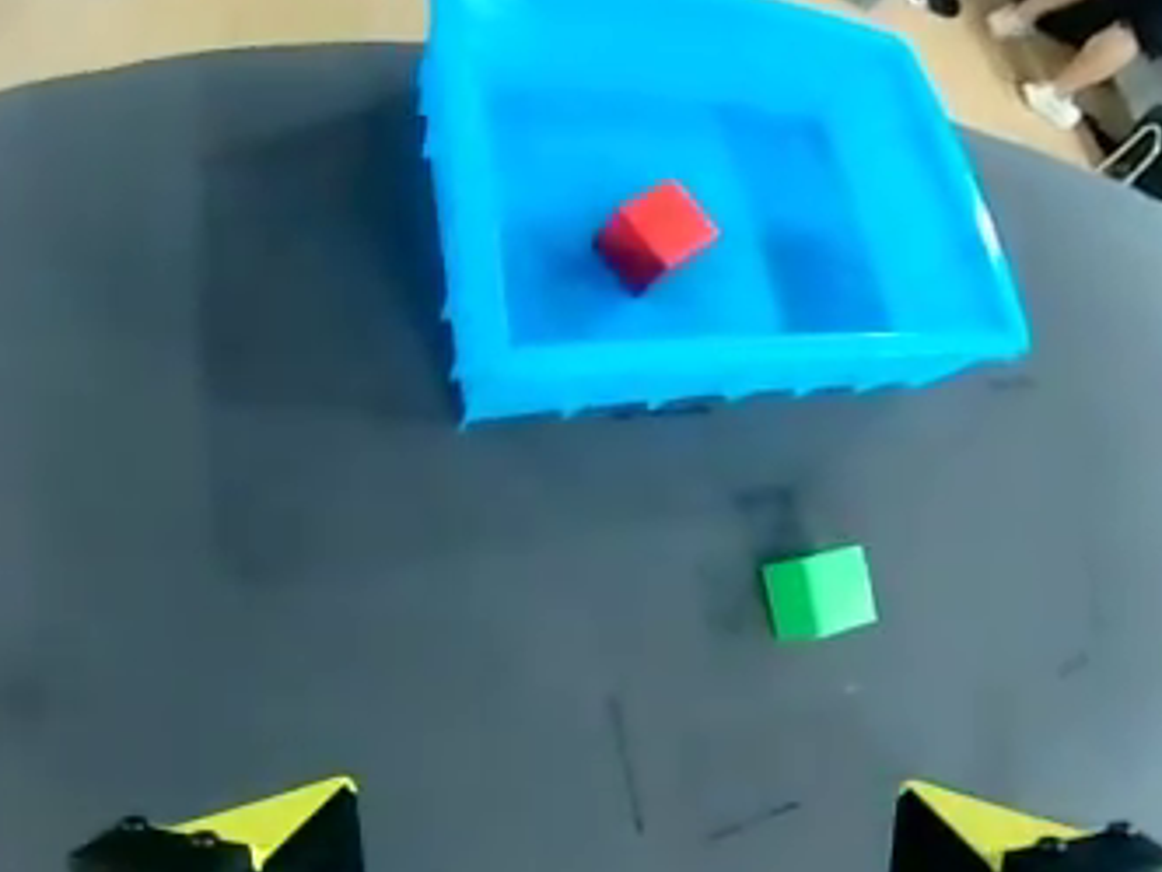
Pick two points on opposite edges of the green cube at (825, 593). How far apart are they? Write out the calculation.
Actual size ≈ 3.8 cm
Endpoints: (771, 606), (870, 584)
Apparent size = √((870 − 771)² + (606 − 584)²) = 101 px
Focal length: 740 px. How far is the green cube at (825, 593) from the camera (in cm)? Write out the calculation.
Depth = focal length × actual size / apparent size = 740 × 3.8 / 101 = 27.8 cm
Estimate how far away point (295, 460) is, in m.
0.227
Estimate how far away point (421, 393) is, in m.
0.246
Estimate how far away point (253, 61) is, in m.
0.239
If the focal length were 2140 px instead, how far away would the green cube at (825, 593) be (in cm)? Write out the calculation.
Depth = focal length × actual size / apparent size = 2140 × 3.8 / 101 = 80.5 cm
